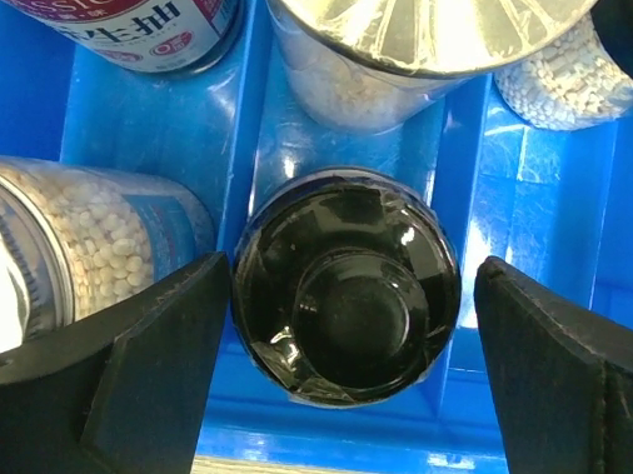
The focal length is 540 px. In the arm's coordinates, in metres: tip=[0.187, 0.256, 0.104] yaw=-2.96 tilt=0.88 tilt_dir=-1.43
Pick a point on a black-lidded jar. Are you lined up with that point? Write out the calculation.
Black-lidded jar: at (348, 278)
Where the gripper would land if lowered straight down: (347, 268)
Error right in the image ≈ -0.001 m
Error up in the image ≈ 0.003 m
Image right, in the arm's axes = (cos(yaw), sin(yaw)) = (cos(-2.96), sin(-2.96)) = (-0.984, -0.181)
Image up, in the arm's axes = (-sin(yaw), cos(yaw)) = (0.181, -0.984)
Move = error right × image right + error up × image up = -0.001 × (-0.984, -0.181) + 0.003 × (0.181, -0.984) = (0.002, -0.003) m
New position = tip + move = (0.187, 0.256) + (0.002, -0.003) = (0.189, 0.253) m
Length of the move = √(0.002² + (-0.003)²) = 0.004 m
Lined up (within 0.02 m)? 0.004 < 0.02, so yes
